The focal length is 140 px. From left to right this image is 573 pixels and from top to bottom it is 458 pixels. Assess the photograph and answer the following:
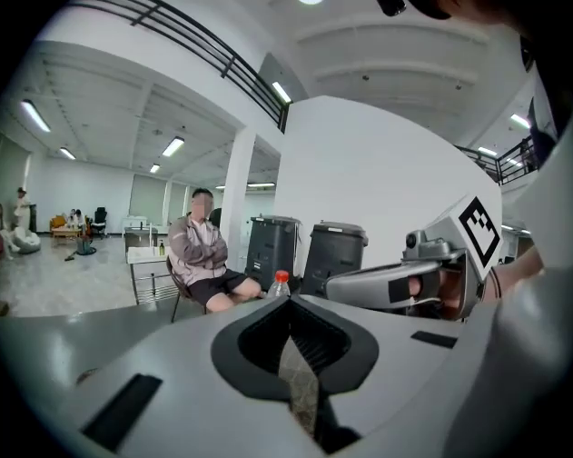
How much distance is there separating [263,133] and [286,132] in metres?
0.726

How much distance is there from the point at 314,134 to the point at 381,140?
44.82 inches

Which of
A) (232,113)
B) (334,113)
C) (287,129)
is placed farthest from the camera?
(287,129)

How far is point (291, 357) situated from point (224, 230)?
1762mm

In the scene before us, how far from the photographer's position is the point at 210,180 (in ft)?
15.900

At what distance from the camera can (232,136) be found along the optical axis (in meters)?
2.285

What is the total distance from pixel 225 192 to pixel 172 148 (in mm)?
1749

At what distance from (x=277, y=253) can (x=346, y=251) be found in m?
0.745

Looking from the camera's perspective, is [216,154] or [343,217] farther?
[216,154]

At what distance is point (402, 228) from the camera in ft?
4.957

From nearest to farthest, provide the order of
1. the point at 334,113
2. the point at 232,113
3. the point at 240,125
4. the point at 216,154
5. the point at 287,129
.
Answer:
the point at 232,113, the point at 240,125, the point at 334,113, the point at 287,129, the point at 216,154

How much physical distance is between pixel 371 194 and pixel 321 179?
80.6 centimetres

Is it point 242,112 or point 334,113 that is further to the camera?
point 334,113

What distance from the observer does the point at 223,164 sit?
368.8cm

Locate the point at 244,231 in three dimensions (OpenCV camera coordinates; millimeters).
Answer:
(-1626, 88, 5209)

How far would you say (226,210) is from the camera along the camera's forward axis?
1.789 metres

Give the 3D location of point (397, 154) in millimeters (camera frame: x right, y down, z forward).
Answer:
(1597, -1072, 1522)

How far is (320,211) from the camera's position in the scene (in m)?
2.078

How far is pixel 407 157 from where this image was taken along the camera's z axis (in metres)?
1.452

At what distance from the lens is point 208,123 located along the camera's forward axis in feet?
5.956

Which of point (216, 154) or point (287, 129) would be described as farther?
point (216, 154)

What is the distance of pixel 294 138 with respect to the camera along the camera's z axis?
2.360 metres

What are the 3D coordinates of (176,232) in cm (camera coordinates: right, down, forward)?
(-76.9, 2.2, 81.2)
